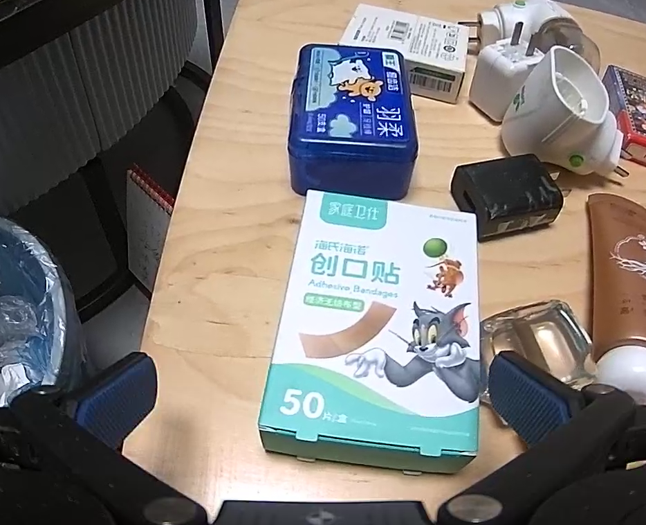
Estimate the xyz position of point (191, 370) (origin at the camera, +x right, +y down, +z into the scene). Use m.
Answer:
(-0.050, 0.041, 0.190)

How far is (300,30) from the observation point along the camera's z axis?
0.333m

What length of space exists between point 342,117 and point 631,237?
0.148m

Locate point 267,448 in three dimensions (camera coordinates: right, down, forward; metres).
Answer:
(-0.019, 0.063, 0.167)

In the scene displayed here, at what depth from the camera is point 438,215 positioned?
198mm

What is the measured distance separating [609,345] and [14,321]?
0.433 metres

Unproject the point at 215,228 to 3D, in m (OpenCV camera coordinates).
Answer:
(-0.048, -0.015, 0.229)

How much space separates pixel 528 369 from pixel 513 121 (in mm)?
169

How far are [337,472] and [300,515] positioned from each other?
0.379ft

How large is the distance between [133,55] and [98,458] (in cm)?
44.6

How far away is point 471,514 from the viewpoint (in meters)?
0.061

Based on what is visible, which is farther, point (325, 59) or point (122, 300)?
point (122, 300)

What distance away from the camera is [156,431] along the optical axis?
17.5 centimetres

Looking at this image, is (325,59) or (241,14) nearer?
(325,59)

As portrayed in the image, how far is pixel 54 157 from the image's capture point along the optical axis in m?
0.406

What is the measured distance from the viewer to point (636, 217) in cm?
22.8

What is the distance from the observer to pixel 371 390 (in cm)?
15.8

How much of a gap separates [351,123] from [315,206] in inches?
2.01

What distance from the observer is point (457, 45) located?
28.5 cm

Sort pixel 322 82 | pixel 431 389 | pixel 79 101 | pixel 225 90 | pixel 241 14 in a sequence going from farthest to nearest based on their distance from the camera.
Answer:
pixel 79 101, pixel 241 14, pixel 225 90, pixel 322 82, pixel 431 389

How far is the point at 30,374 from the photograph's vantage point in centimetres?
36.4

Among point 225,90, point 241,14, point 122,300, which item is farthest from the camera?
point 122,300

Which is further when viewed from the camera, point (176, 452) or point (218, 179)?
point (218, 179)
